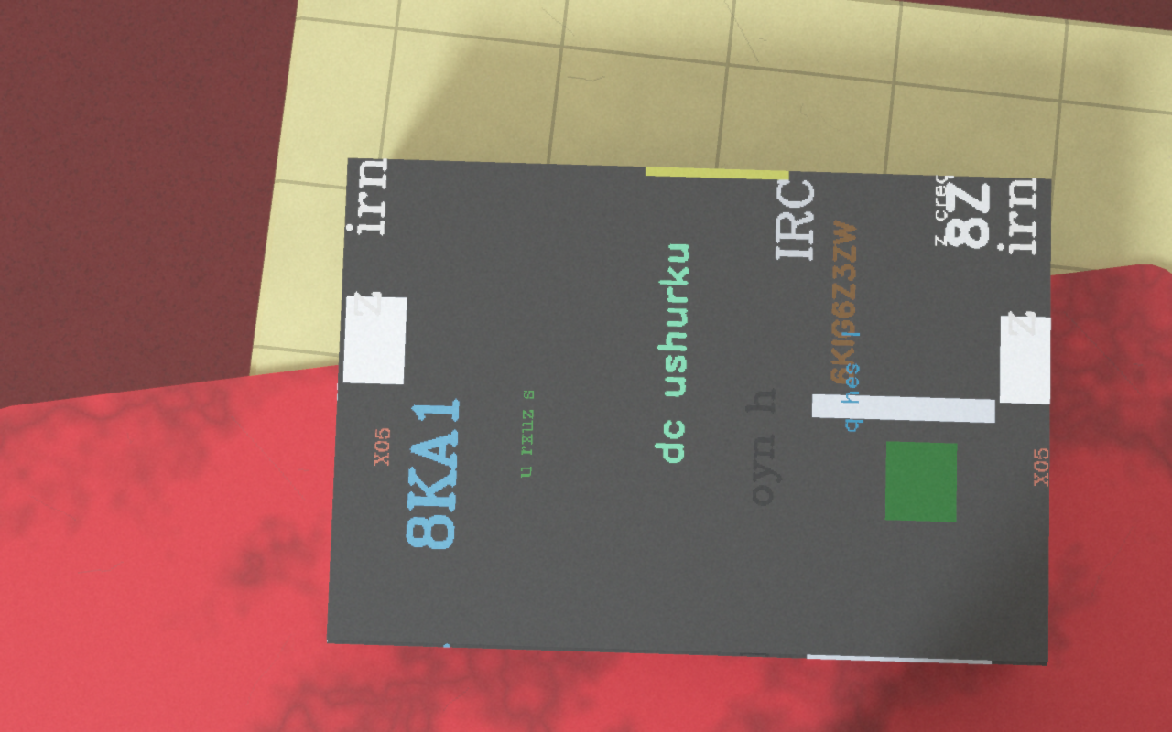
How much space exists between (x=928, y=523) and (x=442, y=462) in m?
0.126

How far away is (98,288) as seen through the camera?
1.251m

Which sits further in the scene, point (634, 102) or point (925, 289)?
point (634, 102)

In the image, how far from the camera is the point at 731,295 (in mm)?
511

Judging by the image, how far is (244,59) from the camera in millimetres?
1266

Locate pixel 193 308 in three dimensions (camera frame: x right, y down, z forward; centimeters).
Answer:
(-24.9, -3.6, 125.0)

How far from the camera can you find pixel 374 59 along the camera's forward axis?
55.3 centimetres

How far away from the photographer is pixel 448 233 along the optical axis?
0.513m

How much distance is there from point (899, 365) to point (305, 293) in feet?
0.539

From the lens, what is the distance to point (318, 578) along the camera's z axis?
1.759ft

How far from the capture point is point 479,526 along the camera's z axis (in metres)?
0.505

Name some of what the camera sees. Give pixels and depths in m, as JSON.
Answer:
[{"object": "book", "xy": [693, 412], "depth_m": 0.508}]

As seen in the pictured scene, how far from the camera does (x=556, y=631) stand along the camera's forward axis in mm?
502

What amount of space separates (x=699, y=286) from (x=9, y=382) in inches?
32.80

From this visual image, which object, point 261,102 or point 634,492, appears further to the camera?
point 261,102

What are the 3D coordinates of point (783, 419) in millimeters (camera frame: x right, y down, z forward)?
(51, 14, 508)

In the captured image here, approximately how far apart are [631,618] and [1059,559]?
123mm
